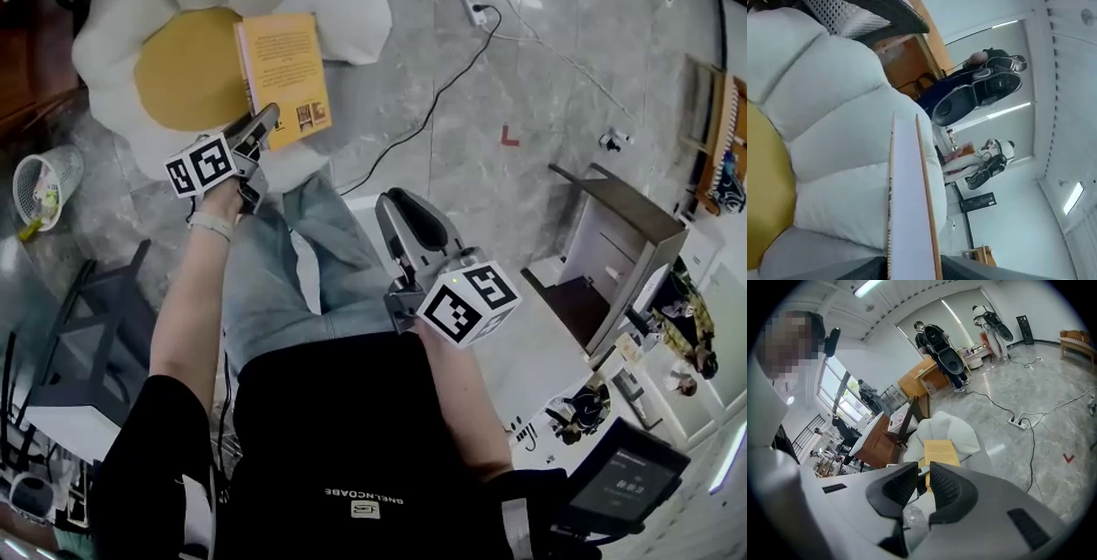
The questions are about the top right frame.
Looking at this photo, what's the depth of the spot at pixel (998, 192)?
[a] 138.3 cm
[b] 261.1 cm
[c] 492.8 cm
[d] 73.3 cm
[c]
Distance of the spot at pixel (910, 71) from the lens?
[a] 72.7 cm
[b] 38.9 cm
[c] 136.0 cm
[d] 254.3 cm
[d]
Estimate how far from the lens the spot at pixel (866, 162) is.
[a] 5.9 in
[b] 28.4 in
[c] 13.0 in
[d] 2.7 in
[c]
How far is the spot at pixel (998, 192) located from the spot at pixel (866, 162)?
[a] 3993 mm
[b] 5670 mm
[b]
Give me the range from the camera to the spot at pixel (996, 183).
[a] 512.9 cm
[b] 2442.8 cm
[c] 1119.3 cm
[a]
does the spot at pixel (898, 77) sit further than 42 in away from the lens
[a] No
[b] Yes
[b]
